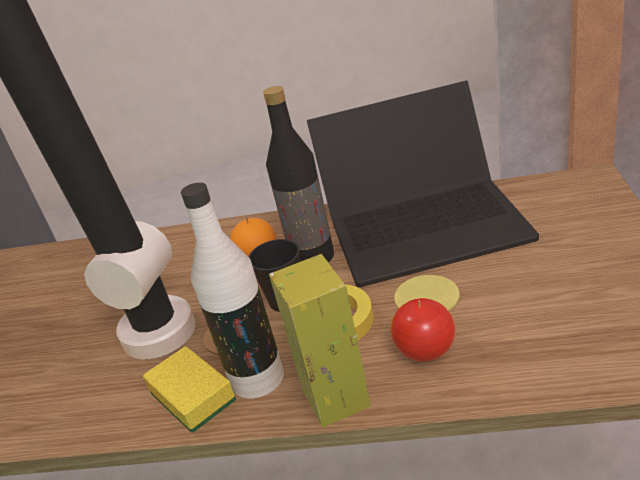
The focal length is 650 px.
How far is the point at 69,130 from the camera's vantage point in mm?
806

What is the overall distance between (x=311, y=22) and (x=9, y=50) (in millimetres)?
2411

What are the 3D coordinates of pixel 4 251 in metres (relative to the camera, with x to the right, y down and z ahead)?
(-0.646, 0.024, 1.337)

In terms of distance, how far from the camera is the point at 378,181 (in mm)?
1181

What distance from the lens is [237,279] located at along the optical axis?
2.529 feet

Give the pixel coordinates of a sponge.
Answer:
(189, 388)

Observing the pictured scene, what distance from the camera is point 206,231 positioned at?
0.748 m

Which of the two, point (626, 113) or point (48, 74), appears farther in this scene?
point (626, 113)

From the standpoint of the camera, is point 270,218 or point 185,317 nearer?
point 185,317

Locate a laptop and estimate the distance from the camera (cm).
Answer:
(412, 185), 118.4 cm

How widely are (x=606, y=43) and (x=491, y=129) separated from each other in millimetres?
1247

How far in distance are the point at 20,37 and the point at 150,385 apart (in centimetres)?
46.3

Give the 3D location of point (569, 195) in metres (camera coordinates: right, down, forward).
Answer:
(0.429, -0.077, 1.123)

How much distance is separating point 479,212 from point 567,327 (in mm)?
296

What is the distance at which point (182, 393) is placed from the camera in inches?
33.37

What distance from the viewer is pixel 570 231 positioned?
103.9cm

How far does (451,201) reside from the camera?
1.153m

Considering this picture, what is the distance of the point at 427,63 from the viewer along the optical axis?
3.236 m

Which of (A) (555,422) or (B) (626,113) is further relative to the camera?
(B) (626,113)
